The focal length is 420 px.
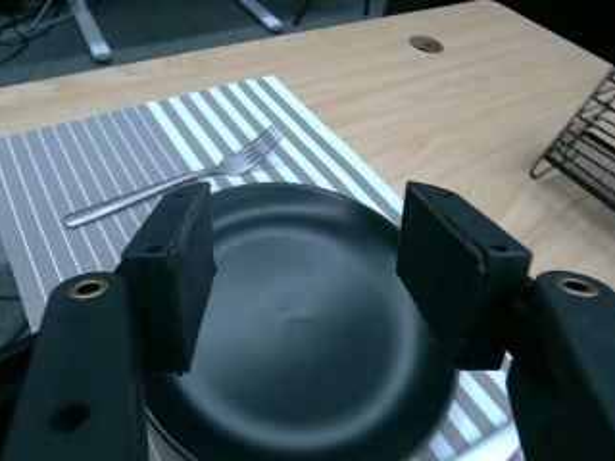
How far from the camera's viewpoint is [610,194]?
441 millimetres

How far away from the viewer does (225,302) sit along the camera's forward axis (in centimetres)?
28.0

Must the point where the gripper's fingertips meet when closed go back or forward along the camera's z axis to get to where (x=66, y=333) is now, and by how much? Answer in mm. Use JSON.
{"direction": "back", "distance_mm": 48}

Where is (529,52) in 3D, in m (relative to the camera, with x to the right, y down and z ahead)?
(0.323, -0.260, 0.626)

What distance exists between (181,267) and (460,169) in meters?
0.391

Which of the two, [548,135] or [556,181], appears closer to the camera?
[556,181]

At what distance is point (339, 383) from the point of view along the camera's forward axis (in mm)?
260

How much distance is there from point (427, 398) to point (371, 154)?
241 millimetres

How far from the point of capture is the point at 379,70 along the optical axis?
52.5 centimetres

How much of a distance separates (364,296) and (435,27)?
504 millimetres

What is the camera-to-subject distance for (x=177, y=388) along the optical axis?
0.770ft

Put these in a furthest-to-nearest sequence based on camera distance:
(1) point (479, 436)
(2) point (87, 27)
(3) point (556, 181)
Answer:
(2) point (87, 27) → (3) point (556, 181) → (1) point (479, 436)

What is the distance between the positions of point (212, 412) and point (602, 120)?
56.8cm

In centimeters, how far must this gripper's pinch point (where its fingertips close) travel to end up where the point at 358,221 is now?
22.4

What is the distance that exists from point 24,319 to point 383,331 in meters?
0.914

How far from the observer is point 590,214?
0.412 m

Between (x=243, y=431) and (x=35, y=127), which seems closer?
(x=243, y=431)

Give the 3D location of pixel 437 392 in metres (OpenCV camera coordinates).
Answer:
(0.075, 0.095, 0.247)

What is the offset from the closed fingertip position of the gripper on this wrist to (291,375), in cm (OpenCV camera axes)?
(-0.9, 9.4, 15.0)

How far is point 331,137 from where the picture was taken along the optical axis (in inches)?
16.57

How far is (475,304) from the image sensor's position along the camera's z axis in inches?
3.17

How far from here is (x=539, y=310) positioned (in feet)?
0.235

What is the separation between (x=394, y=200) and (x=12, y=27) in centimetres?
196.0

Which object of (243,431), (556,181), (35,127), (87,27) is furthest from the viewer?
(87,27)

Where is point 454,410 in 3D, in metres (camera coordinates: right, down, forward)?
(0.092, 0.113, 0.267)

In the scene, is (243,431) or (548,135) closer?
(243,431)

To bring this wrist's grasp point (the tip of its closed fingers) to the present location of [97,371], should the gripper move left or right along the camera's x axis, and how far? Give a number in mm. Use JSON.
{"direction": "left", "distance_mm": 26}
